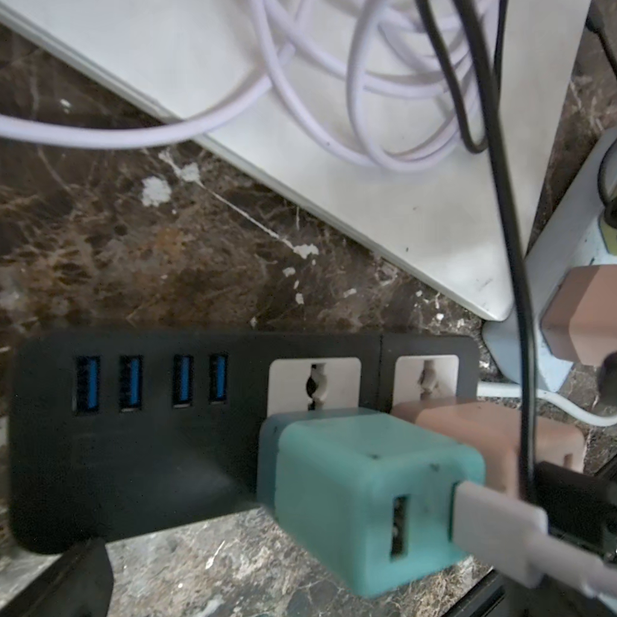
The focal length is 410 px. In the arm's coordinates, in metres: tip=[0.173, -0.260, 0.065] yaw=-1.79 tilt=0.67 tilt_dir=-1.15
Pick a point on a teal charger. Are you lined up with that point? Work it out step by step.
Teal charger: pixel (361, 476)
Where the gripper would land if it went straight down: (302, 563)
Error right in the image ~ 0.005 m
Error up in the image ~ 0.025 m
Image right, in the arm's axes = (cos(yaw), sin(yaw)) = (cos(-1.79), sin(-1.79)) = (-0.217, -0.976)
Image up, in the arm's axes = (-sin(yaw), cos(yaw)) = (0.976, -0.217)
Move = error right * image right + error up * image up = 0.005 * (-0.217, -0.976) + 0.025 * (0.976, -0.217) = (0.023, -0.010) m
Target = tip + move = (0.173, -0.260) + (0.023, -0.010) = (0.196, -0.270) m
Distance to move = sqrt(0.023**2 + (-0.010)**2) = 0.025 m
Lined up (within 0.02 m)? 0.025 >= 0.02, so no
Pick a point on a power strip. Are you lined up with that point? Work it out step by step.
Power strip: pixel (140, 413)
Where the gripper would land if it went straight down: (302, 563)
Error right in the image ~ -0.030 m
Error up in the image ~ 0.033 m
Image right, in the arm's axes = (cos(yaw), sin(yaw)) = (cos(-1.79), sin(-1.79)) = (-0.217, -0.976)
Image up, in the arm's axes = (-sin(yaw), cos(yaw)) = (0.976, -0.217)
Move = error right * image right + error up * image up = -0.030 * (-0.217, -0.976) + 0.033 * (0.976, -0.217) = (0.039, 0.022) m
Target = tip + move = (0.173, -0.260) + (0.039, 0.022) = (0.212, -0.238) m
Distance to move = sqrt(0.039**2 + 0.022**2) = 0.045 m
Lined up (within 0.02 m)? 0.045 >= 0.02, so no
